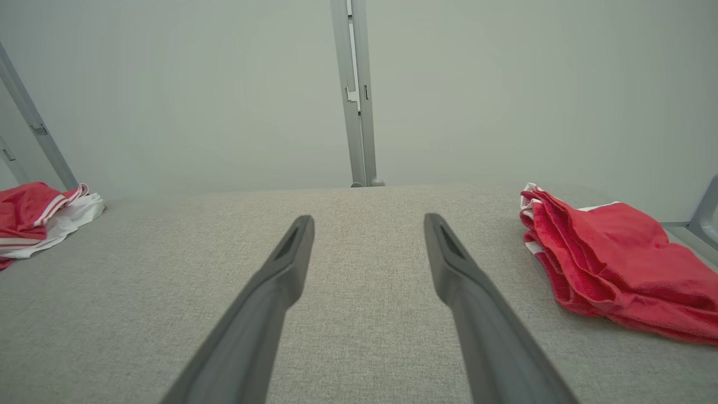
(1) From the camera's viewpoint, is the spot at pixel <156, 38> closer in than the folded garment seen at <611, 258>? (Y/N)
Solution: N
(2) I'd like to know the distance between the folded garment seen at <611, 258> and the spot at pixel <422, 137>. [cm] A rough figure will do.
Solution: 59 centimeters
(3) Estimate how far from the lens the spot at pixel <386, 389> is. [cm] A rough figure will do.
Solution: 19 centimeters
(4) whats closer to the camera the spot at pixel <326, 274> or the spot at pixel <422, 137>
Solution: the spot at pixel <326, 274>
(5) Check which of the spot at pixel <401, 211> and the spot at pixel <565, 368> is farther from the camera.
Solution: the spot at pixel <401, 211>
